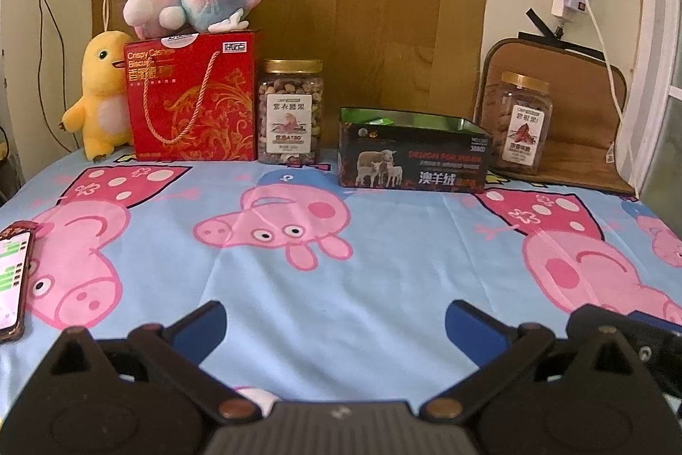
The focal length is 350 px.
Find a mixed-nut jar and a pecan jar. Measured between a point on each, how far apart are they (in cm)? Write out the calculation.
Mixed-nut jar: pixel (291, 111), depth ≈ 46.4 cm
Pecan jar: pixel (522, 123), depth ≈ 49.7 cm
Difference across the image ≈ 36.4 cm
Depth difference = 49.7 − 46.4 = 3.3 cm
Total distance = √(difference across the image² + depth difference²) = √(36.4² + 3.3²) = 36.5 cm
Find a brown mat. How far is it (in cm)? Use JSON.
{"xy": [581, 134], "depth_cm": 59.6}
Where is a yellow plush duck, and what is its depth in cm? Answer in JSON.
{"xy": [100, 97], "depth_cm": 44.3}
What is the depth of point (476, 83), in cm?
57.6
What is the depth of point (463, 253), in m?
0.33
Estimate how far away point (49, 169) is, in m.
0.45
